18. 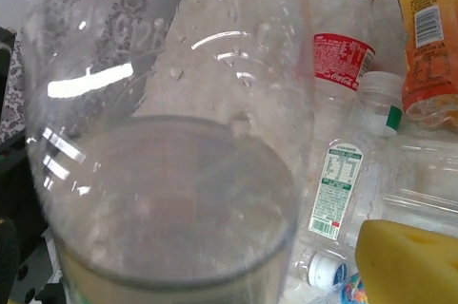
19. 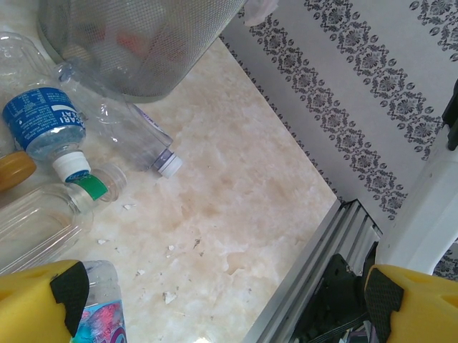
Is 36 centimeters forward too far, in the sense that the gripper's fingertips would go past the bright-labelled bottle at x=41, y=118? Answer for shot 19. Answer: Yes.
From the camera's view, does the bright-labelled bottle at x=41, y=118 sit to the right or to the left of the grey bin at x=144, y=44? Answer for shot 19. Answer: Left.
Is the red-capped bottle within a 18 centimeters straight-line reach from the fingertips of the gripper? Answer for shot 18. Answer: No.
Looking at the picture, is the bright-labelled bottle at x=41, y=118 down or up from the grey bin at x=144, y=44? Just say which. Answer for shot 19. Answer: Down.
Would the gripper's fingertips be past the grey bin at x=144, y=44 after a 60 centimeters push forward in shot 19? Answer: Yes.
